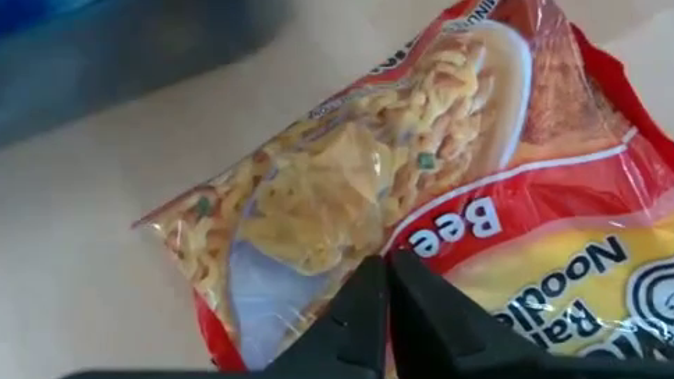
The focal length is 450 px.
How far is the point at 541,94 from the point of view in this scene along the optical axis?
0.117 metres

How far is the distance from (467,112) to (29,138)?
0.410 feet

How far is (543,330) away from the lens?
0.360 feet

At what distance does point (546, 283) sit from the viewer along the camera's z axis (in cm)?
11.2

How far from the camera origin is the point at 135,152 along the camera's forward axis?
13.4 centimetres

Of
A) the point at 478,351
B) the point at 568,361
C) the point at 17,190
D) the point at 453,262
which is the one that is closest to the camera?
the point at 568,361

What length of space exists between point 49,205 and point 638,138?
0.541ft

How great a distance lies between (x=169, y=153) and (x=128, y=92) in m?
0.022

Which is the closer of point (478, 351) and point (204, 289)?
point (478, 351)

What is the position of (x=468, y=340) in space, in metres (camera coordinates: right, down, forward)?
(0.019, 0.022, 0.064)

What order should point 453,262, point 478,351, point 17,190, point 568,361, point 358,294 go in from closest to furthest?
point 568,361 < point 478,351 < point 358,294 < point 453,262 < point 17,190

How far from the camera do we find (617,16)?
0.455 ft

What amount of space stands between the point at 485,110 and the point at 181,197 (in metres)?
0.085

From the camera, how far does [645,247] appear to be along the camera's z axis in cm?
11.2

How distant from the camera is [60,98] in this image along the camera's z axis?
133mm

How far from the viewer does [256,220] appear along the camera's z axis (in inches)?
4.58

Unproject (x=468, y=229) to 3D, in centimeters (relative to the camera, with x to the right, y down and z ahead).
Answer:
(3.3, 1.0, 11.3)

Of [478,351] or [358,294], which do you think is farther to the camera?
[358,294]

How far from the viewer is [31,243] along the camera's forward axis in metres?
0.132

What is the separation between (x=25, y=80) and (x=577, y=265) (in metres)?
0.163

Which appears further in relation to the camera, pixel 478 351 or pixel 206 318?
pixel 206 318

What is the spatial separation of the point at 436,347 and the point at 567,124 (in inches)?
3.04

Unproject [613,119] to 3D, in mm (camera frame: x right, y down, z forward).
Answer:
(73, -18, 118)
